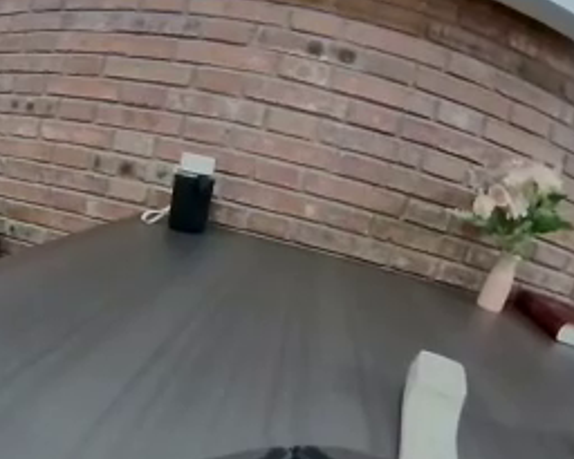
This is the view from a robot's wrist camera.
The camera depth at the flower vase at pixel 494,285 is 25.8 in.
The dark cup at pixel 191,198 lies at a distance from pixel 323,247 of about 12.8 in.
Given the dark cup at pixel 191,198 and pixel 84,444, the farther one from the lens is the dark cup at pixel 191,198.
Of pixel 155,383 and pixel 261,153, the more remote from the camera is pixel 261,153.
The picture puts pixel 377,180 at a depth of 29.8 in.
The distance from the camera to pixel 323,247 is 31.2 in.
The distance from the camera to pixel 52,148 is 31.5 in.
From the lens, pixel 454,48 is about 27.3 in away.
